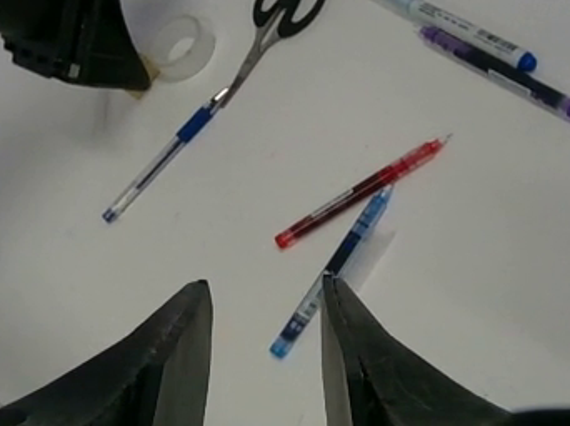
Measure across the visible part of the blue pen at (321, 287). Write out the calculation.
Actual span ≈ 11.9 cm
Opposite edges: (275, 356), (390, 187)
Span in the image = √((390 - 275)² + (356 - 187)²) = 204 px
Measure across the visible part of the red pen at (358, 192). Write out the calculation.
Actual span ≈ 12.1 cm
Opposite edges: (276, 243), (450, 137)
Span in the image = √((450 - 276)² + (243 - 137)²) = 204 px
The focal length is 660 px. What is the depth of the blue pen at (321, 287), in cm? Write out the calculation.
Distance from the camera = focal length × actual span / span in the image = 660 × 11.9 / 204 = 38.5 cm
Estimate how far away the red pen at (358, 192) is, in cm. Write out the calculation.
Distance from the camera = focal length × actual span / span in the image = 660 × 12.1 / 204 = 39.1 cm
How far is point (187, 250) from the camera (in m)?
0.448
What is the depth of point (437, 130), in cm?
38.4
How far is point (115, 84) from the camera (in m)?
0.489
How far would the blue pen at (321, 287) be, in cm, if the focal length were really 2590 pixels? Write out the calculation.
Distance from the camera = focal length × actual span / span in the image = 2590 × 11.9 / 204 = 151.1 cm
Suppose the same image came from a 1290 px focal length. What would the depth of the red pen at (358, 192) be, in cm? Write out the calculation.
Distance from the camera = focal length × actual span / span in the image = 1290 × 12.1 / 204 = 76.5 cm
